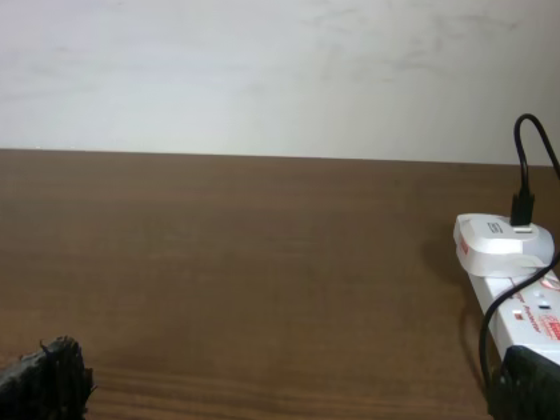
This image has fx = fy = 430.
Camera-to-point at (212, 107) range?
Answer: 60.2 cm
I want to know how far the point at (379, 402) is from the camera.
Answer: 27.9 cm
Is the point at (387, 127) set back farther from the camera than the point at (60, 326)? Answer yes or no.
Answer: yes
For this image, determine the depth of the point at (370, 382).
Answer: 29.3 cm
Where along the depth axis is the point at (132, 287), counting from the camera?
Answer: 38.3 cm
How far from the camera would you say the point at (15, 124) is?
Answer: 64.6 cm
